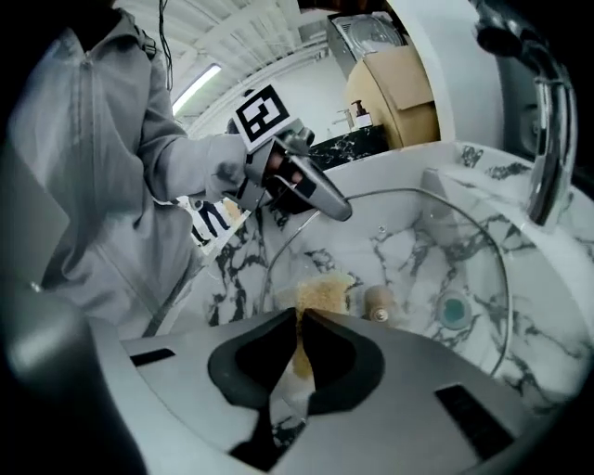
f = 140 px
The Euclidean distance from the yellow sponge located at column 319, row 298 to the point at column 324, row 172 measures 21.8 centimeters.
distance from the lid located at column 419, row 246 to the point at column 375, row 200 is roughly 13.0 centimeters
The distance from the camera to the lid located at column 419, row 246 is 23.5 centimeters.
